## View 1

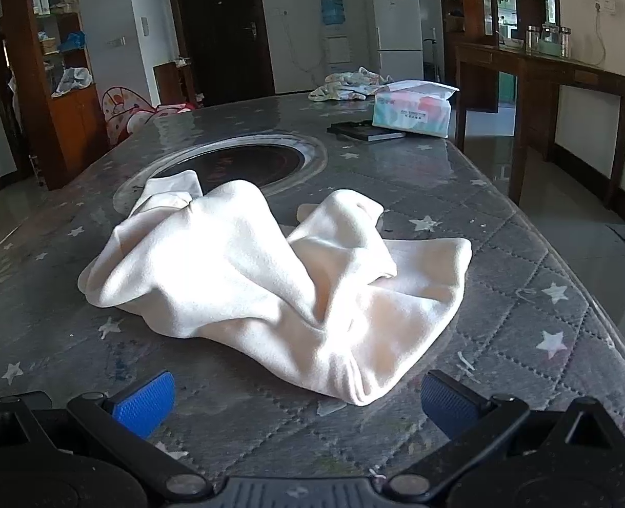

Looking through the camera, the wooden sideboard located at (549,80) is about 1.32 metres away.
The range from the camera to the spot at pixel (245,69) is 4.05 metres.
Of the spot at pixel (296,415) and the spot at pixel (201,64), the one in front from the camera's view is the spot at pixel (296,415).
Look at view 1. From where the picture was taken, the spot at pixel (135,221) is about 0.24 metres away.
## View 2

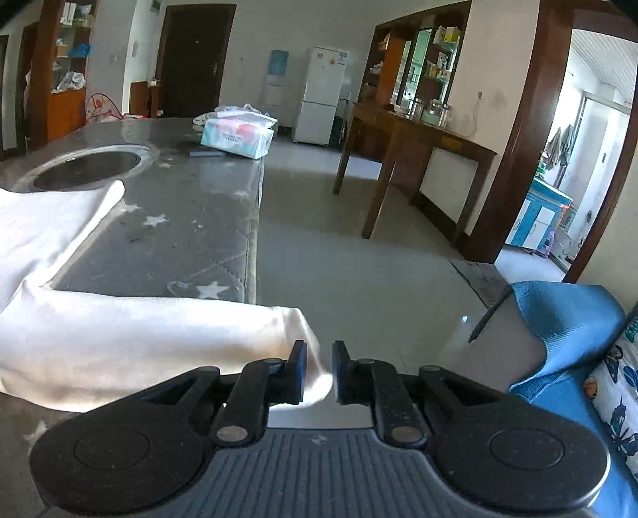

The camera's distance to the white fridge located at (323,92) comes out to 3.33 metres.
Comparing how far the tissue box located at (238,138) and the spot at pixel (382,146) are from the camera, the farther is the spot at pixel (382,146).
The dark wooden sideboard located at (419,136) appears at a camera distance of 1.45 metres.
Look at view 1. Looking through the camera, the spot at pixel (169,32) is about 3.58 metres away.
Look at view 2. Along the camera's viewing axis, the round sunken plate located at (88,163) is 0.41 metres out.
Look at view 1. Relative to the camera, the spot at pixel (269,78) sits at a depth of 4.09 metres.
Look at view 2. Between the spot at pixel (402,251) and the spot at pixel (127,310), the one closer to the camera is the spot at pixel (127,310).
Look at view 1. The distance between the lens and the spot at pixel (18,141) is 3.13 metres.
